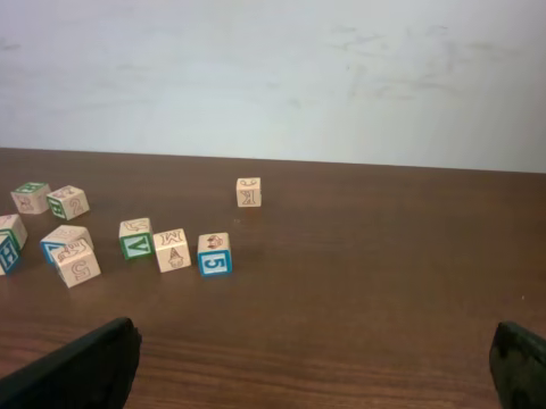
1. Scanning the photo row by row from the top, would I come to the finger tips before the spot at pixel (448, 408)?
yes
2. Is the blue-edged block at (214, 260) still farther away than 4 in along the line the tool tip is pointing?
yes
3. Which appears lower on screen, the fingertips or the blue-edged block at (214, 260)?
the fingertips
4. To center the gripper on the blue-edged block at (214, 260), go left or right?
left
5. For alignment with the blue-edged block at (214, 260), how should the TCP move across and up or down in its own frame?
3.9 in to the left and 5.1 in down
